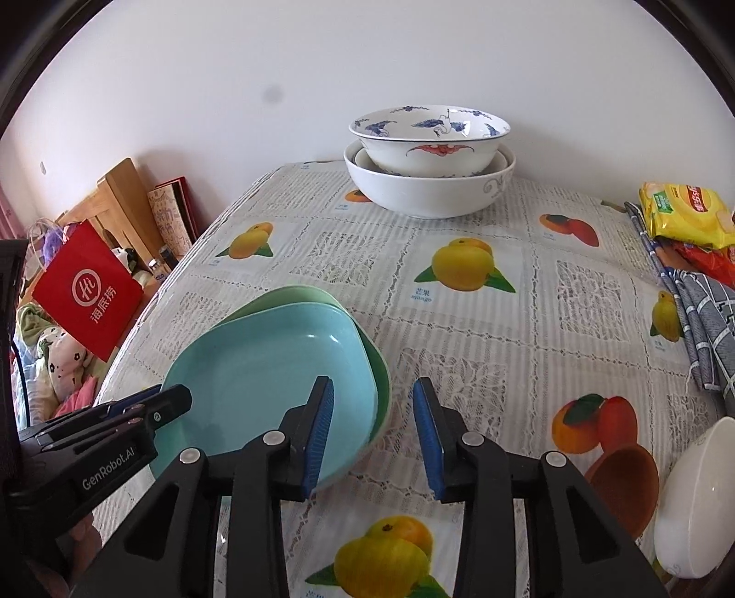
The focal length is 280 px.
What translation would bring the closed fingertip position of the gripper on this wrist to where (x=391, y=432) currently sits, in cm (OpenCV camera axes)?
(1.0, 3.9, 4.1)

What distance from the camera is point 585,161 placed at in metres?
0.30

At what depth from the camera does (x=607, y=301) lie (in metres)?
0.20

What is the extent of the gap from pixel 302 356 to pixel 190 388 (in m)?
0.09

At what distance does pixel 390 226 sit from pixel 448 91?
0.24 metres

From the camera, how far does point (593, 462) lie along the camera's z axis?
129 mm

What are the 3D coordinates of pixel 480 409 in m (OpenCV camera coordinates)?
(0.071, 0.063, 0.170)

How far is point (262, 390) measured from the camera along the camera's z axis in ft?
0.60

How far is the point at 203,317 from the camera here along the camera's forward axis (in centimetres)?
25.0

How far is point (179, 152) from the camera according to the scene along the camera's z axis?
0.47 m

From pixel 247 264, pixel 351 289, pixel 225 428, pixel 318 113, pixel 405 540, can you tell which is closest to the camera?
pixel 405 540

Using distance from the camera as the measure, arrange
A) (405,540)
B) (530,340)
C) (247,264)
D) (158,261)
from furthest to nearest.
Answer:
(158,261) → (247,264) → (530,340) → (405,540)

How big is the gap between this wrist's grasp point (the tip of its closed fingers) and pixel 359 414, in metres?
0.04

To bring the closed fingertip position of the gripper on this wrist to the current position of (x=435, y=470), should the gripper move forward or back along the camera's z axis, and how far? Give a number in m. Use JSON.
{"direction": "back", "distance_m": 0.056}

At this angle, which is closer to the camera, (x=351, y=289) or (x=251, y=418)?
(x=251, y=418)

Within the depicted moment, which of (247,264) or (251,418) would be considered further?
(247,264)

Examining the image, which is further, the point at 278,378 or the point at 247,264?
the point at 247,264

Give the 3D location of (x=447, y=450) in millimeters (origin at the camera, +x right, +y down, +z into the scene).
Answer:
(22, 39, 74)

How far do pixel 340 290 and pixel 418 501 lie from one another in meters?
0.18

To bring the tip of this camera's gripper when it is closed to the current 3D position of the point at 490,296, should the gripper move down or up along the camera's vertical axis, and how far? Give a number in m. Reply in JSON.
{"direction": "up", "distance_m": 0.051}

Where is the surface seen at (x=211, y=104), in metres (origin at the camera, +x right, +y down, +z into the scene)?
(-0.325, -0.419, 0.381)

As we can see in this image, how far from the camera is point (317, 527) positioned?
13.5cm

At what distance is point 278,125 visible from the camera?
1.327 feet

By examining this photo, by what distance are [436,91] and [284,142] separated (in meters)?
0.28

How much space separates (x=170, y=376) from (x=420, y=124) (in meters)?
0.40

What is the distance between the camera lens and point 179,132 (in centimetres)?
43.4

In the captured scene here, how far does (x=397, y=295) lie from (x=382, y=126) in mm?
242
